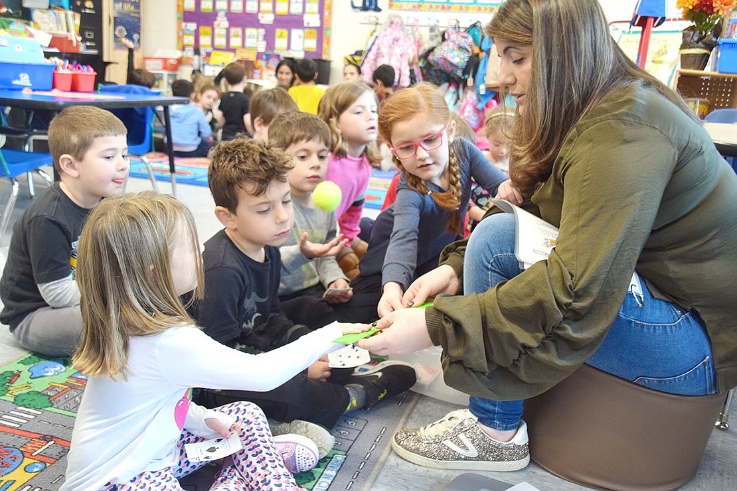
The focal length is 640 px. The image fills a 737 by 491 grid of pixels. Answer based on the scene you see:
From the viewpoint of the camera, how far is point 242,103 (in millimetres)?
5266

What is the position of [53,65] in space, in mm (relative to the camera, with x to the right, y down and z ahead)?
(-1615, -924, 3293)

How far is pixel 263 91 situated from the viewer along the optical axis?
3.00 meters

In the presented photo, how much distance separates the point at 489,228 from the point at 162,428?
677 mm

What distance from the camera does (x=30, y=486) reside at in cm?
116

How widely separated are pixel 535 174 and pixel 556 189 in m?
0.09

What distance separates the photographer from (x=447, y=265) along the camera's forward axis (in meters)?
1.40

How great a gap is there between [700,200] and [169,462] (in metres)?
0.98

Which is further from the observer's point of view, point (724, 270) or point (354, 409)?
point (354, 409)

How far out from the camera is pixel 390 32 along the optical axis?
6.19m

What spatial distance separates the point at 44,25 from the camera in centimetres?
582

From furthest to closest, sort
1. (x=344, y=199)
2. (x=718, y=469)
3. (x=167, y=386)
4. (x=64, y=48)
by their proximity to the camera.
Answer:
(x=64, y=48) → (x=344, y=199) → (x=718, y=469) → (x=167, y=386)

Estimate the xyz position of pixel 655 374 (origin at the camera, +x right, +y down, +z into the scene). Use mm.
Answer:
(500, 225, 1118)

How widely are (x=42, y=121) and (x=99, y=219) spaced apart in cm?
281

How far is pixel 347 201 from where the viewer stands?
7.88 feet

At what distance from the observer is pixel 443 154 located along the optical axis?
180 centimetres

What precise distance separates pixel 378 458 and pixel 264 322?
463 mm

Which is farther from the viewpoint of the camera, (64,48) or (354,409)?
(64,48)

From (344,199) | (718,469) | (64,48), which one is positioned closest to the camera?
(718,469)

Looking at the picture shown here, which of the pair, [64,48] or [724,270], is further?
[64,48]

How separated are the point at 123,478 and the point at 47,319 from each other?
793mm

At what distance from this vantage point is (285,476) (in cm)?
115

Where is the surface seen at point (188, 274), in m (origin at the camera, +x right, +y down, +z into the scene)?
(-0.31, 0.05, 1.09)
